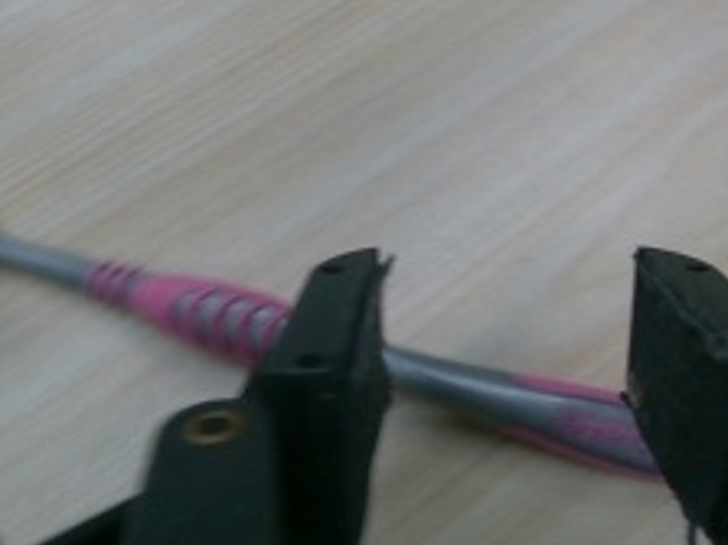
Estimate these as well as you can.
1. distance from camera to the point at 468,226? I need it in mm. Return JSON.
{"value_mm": 142}
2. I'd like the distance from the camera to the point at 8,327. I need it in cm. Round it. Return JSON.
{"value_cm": 15}
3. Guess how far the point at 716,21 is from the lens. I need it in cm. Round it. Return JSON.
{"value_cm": 15}
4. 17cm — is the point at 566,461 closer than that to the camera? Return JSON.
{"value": true}
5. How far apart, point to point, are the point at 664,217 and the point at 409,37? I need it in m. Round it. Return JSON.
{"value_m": 0.07}
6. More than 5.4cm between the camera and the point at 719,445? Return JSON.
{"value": true}
